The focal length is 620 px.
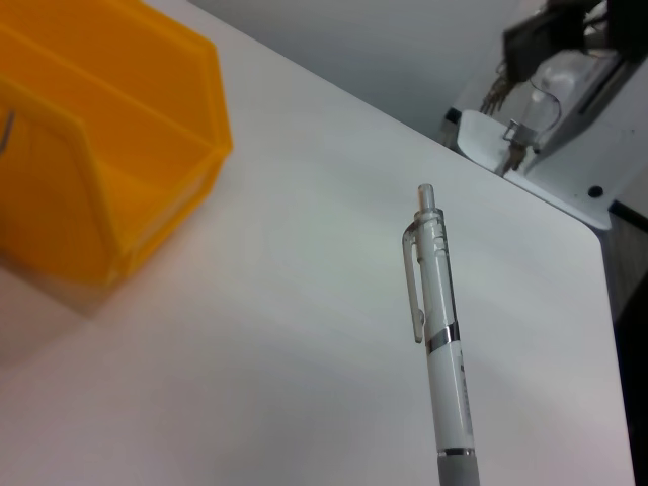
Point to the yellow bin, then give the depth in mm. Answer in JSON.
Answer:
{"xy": [92, 163], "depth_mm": 293}

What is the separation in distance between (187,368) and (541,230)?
446 millimetres

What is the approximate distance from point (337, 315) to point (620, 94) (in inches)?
65.05

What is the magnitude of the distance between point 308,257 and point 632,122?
1675 mm

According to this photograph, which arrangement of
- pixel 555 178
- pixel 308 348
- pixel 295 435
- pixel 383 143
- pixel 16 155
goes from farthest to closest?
pixel 555 178, pixel 383 143, pixel 308 348, pixel 295 435, pixel 16 155

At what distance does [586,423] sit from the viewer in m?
0.46

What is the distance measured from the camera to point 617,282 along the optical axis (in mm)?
2324

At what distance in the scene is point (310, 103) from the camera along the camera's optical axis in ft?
2.17

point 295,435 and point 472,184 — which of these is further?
point 472,184

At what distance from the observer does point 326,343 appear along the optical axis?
0.41m

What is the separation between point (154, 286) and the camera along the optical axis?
390 mm

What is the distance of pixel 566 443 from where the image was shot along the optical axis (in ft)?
1.44

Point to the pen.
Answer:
(437, 335)

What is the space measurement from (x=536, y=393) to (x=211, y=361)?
0.822 feet

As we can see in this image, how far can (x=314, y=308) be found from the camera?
1.419ft

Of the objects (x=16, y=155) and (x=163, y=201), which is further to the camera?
(x=163, y=201)

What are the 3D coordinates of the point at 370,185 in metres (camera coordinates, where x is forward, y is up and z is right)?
(0.586, 0.057, 0.051)

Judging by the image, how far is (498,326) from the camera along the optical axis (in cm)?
50.5

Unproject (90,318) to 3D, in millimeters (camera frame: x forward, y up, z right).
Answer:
(353, -42, -129)
